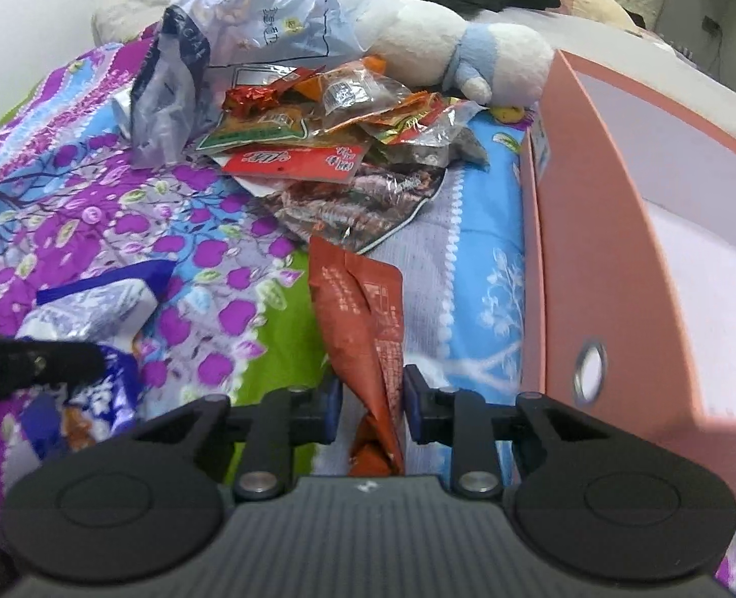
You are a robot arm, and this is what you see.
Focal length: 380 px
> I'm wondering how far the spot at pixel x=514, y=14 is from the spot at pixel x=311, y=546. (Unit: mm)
Approx. 841 millimeters.
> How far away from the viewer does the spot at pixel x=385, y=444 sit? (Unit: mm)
Approx. 113 millimeters.
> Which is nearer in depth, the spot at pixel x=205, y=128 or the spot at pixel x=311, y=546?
The spot at pixel x=311, y=546.
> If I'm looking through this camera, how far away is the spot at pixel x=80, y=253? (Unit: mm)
Approx. 214 millimeters.
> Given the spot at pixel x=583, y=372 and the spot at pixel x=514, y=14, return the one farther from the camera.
The spot at pixel x=514, y=14.
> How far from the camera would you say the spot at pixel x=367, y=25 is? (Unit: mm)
Approx. 314 millimeters.
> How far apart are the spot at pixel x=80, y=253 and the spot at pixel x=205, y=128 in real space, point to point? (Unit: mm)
Approx. 155 millimeters.
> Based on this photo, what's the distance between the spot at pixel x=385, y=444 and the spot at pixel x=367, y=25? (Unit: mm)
Approx. 383 millimeters.
